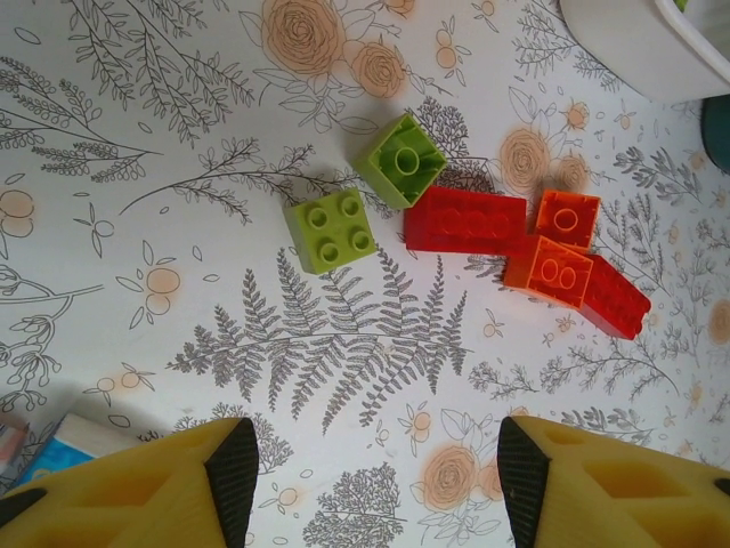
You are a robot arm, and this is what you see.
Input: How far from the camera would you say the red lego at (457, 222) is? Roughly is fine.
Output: 22cm.
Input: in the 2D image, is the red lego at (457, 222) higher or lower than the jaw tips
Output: Higher.
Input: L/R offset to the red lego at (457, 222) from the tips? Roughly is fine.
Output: 4cm to the right.
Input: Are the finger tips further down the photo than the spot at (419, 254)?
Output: Yes.
